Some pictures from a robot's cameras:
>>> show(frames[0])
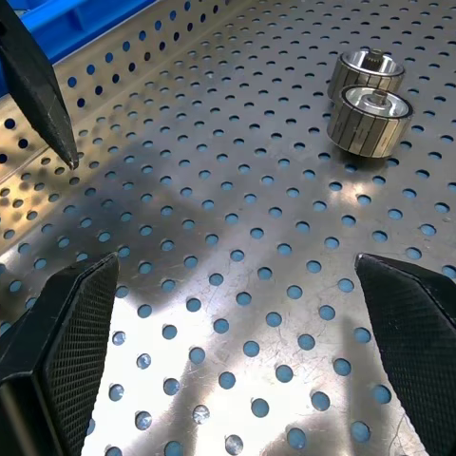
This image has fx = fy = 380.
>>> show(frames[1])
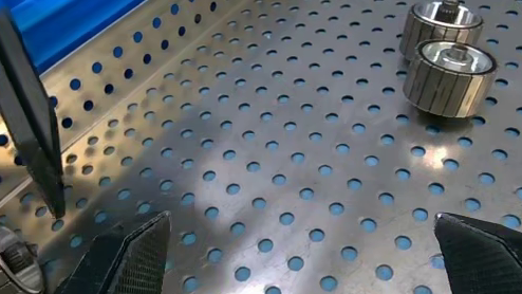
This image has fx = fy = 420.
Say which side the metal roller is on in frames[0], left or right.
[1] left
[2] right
[2]
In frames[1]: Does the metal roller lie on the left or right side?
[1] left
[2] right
[2]
